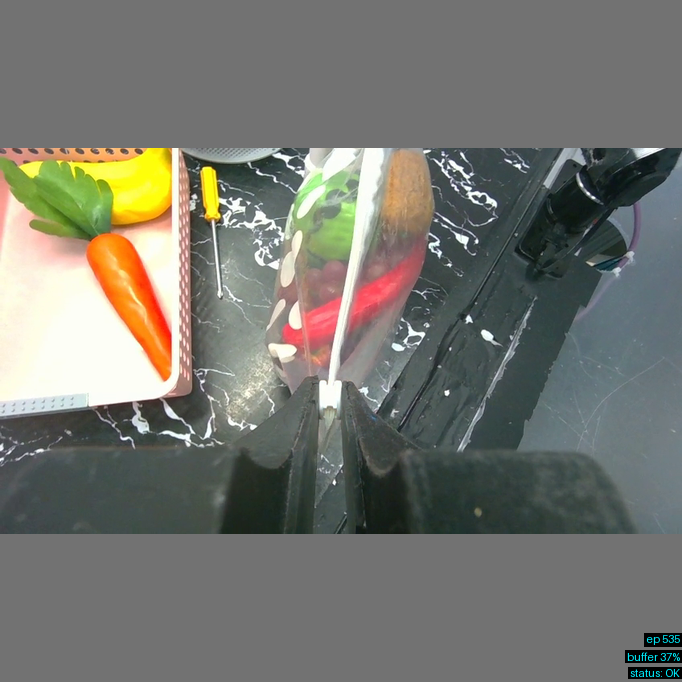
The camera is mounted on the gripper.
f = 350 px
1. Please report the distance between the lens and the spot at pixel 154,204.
14.4 in
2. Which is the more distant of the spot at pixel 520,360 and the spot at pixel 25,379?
The spot at pixel 520,360
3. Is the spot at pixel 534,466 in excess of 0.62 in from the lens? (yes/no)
Yes
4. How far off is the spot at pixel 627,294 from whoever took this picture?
18.0 in
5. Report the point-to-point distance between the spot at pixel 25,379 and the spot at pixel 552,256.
23.8 in
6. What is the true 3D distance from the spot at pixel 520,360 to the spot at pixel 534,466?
16.8 in
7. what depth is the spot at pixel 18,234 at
14.4 in
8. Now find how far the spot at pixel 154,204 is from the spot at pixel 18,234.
5.9 in
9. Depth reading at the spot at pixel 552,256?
17.5 in
